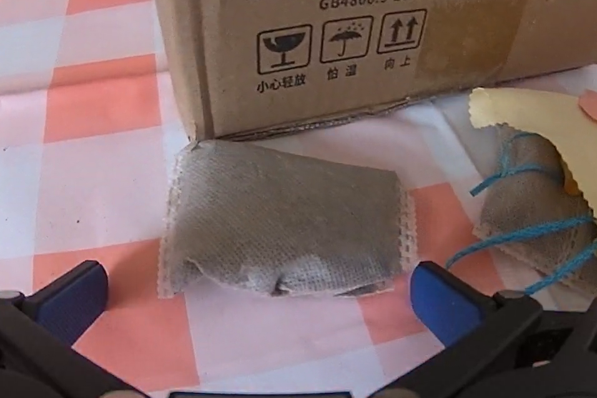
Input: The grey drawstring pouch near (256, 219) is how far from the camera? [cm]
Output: 14.7
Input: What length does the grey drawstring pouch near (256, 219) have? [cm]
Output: 8.6
